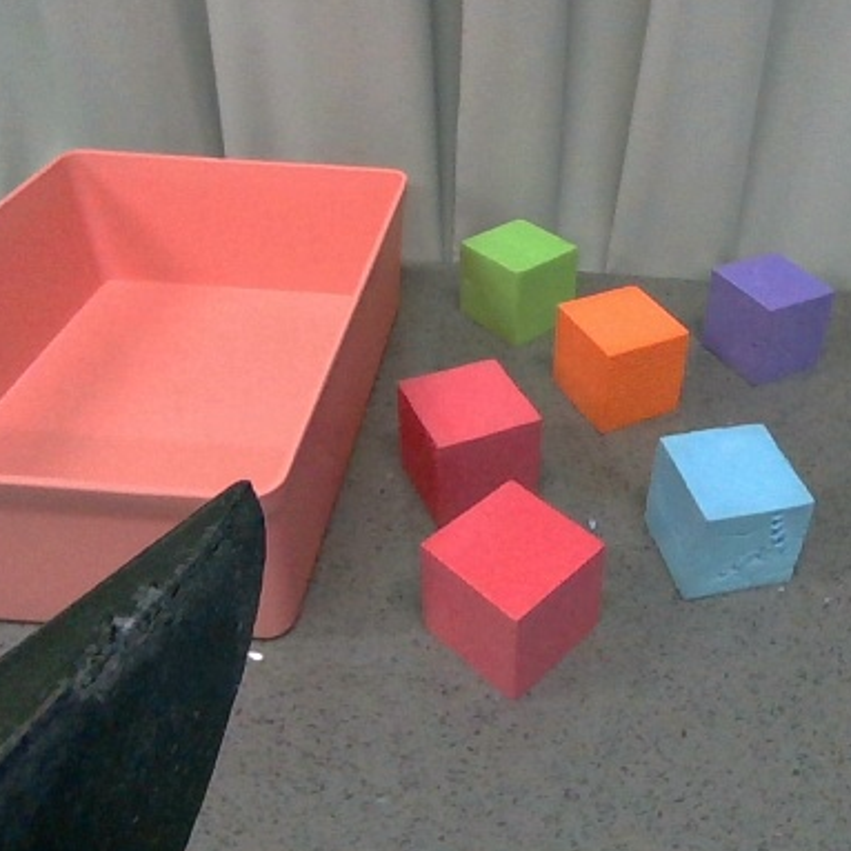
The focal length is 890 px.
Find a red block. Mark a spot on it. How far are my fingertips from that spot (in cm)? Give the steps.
Where the fingertips would meet: pixel (632, 516), depth: about 10.2 cm
Red block: pixel (512, 574), depth: about 38.0 cm
Forward = object depth - fingertip depth = 38.0 - 10.2 = 27.8 cm
Right of the fingertips: about -2.3 cm
Down from the fingertips: about 7.5 cm
Distance = sqrt(forward^2 + right^2 + down^2) = sqrt(27.8^2 + (-2.3)^2 + 7.5^2) = 28.9 cm
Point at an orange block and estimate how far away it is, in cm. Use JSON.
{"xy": [621, 352], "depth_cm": 52.6}
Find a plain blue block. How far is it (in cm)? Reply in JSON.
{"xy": [729, 503], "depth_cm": 42.3}
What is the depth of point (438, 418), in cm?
46.4
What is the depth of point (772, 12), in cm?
60.3
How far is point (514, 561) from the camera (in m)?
0.387
